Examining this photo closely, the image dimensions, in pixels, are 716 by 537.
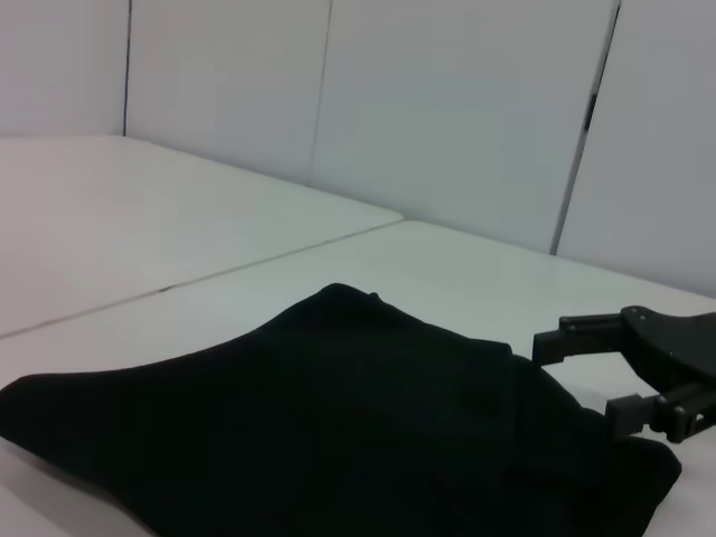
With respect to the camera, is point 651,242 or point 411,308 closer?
point 411,308

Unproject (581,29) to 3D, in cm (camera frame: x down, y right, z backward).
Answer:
(-27.4, 26.0, -77.5)

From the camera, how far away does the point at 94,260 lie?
0.584 m

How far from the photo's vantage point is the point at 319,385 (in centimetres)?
37.6

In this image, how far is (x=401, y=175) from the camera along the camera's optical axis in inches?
36.54

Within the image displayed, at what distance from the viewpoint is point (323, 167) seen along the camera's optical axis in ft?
3.236

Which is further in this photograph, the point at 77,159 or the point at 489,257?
the point at 77,159

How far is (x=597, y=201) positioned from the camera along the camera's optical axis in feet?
2.644

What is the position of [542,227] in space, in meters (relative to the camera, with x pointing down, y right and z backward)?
(-0.056, 0.237, -0.846)

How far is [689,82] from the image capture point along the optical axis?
73.1 cm

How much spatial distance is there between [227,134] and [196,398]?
0.765 m

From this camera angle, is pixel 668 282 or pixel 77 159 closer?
pixel 668 282

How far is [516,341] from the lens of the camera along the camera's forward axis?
0.557 m

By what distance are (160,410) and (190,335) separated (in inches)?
5.57

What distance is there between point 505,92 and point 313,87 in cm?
27.8

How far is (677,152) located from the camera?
0.751 meters

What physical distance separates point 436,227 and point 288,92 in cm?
30.0
